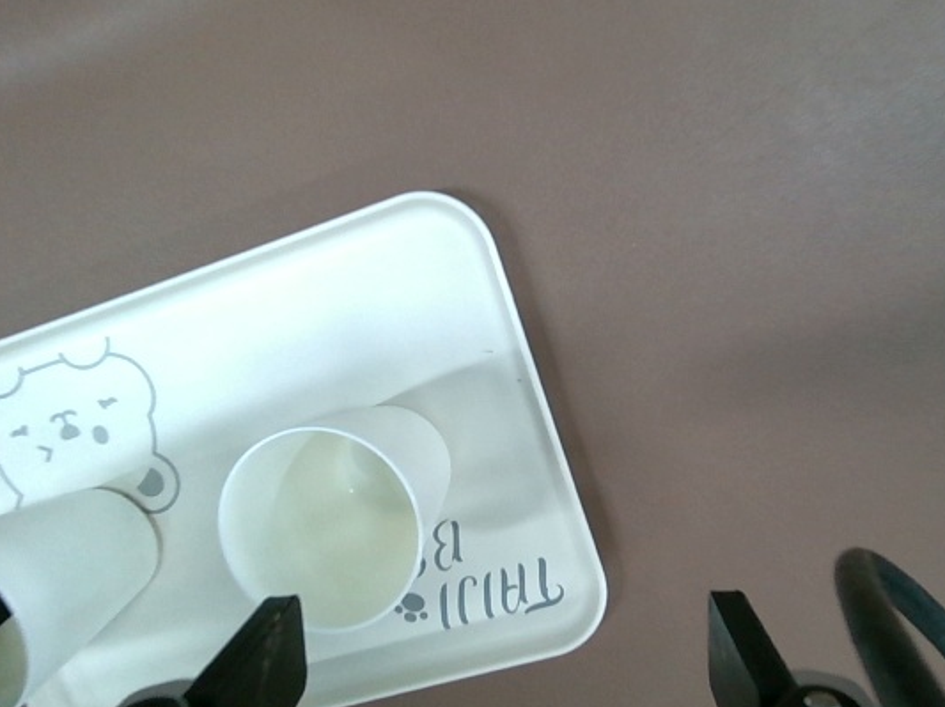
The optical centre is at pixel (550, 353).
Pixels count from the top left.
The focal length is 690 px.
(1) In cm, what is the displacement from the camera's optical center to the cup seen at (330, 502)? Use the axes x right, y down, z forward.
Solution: -10.1, 6.9, 31.6
